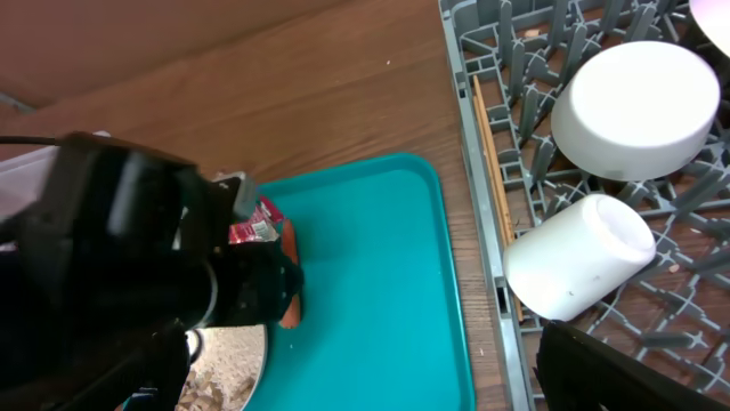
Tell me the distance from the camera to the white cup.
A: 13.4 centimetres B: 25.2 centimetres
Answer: B
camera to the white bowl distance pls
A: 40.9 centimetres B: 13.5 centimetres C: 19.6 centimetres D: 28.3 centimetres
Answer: D
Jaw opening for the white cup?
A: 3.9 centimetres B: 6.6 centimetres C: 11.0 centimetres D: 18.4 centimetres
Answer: B
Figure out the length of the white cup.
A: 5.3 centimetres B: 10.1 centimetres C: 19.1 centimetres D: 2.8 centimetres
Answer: B
